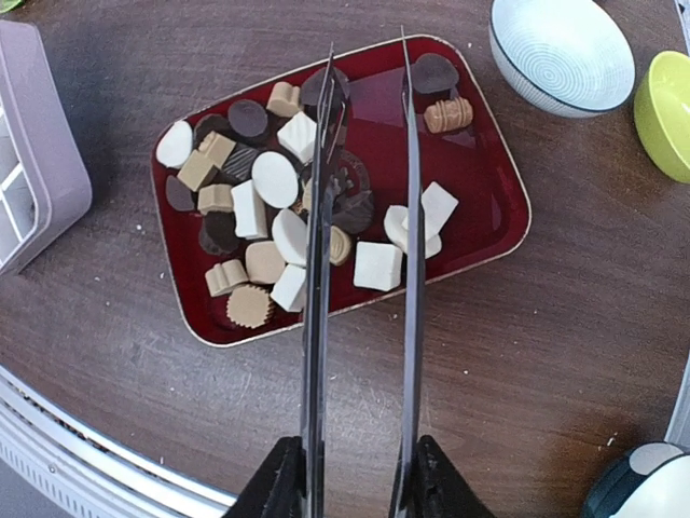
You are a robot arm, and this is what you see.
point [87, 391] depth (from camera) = 0.249 m.
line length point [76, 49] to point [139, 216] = 0.243 m.
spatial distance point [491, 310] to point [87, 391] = 0.335 m.
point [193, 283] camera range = 0.238 m.
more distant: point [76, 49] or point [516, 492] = Point [76, 49].
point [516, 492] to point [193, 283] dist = 0.285 m.
